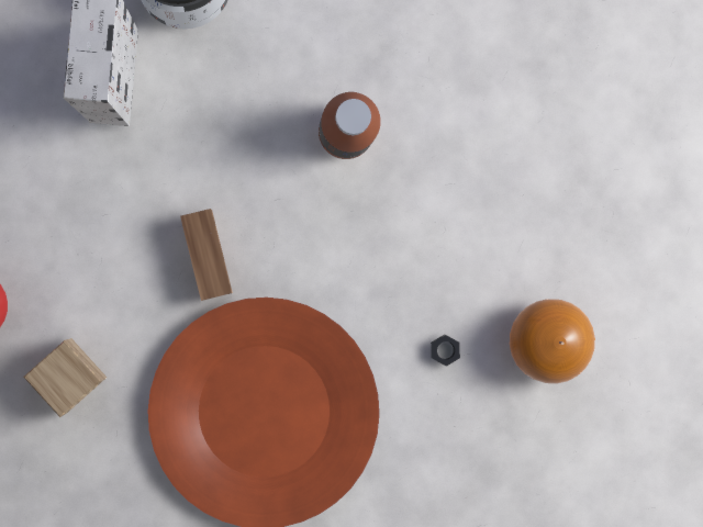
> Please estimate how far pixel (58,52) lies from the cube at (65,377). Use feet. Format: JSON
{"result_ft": 1.0}
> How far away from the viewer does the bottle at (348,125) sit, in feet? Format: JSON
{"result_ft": 3.9}
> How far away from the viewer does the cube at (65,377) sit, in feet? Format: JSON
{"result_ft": 4.1}
